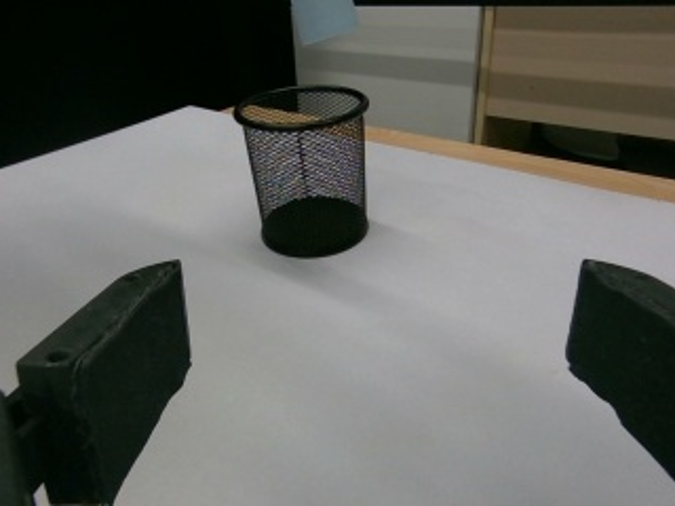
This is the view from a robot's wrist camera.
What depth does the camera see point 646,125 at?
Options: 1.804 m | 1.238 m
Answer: 1.238 m
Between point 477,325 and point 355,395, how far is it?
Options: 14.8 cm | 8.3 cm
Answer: 8.3 cm
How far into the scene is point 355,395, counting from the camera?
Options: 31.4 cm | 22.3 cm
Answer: 22.3 cm
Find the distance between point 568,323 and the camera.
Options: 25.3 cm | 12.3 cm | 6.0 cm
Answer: 25.3 cm
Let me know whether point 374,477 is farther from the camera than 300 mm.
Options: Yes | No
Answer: No
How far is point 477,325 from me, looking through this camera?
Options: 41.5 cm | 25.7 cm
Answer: 25.7 cm
